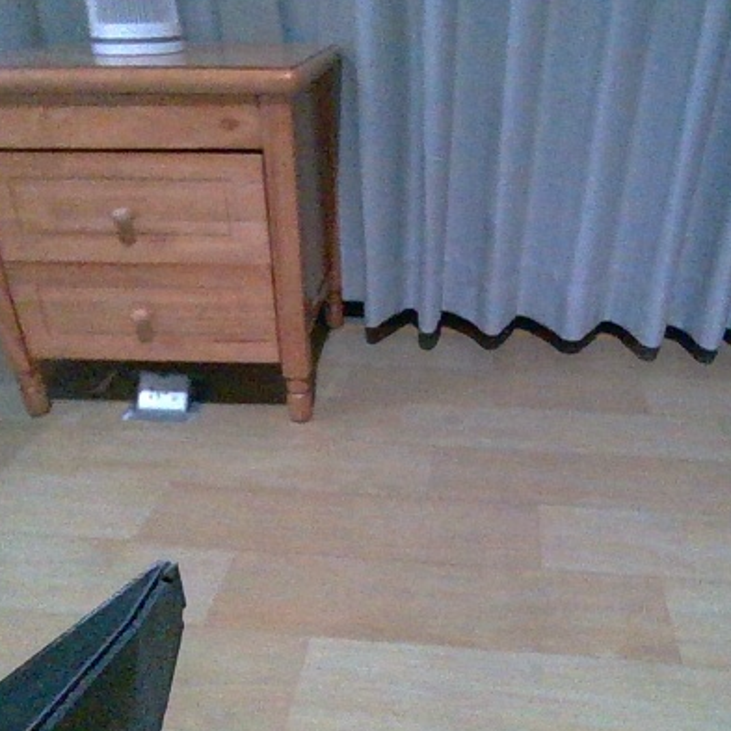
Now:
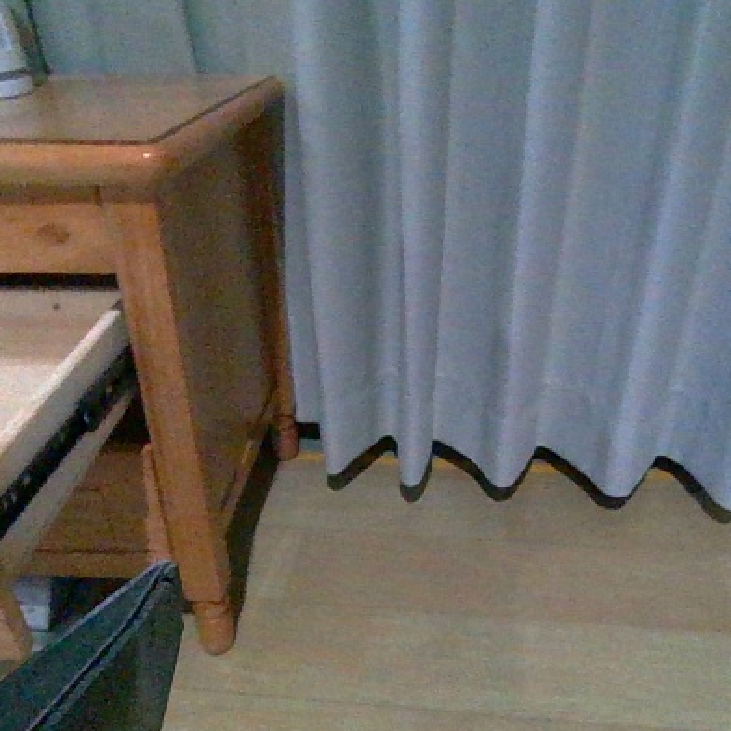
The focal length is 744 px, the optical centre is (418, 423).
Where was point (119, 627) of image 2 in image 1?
on the gripper
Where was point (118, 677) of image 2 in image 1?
on the gripper
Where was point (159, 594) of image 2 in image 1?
on the gripper
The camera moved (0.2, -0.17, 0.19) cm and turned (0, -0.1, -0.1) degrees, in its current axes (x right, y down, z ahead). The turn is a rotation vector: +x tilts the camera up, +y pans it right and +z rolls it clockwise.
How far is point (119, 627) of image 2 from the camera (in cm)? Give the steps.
In image 1: it moves with the camera, so can't triangulate
Depth: about 8.4 cm
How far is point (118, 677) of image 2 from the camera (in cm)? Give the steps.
In image 1: it moves with the camera, so can't triangulate
Depth: about 8.2 cm
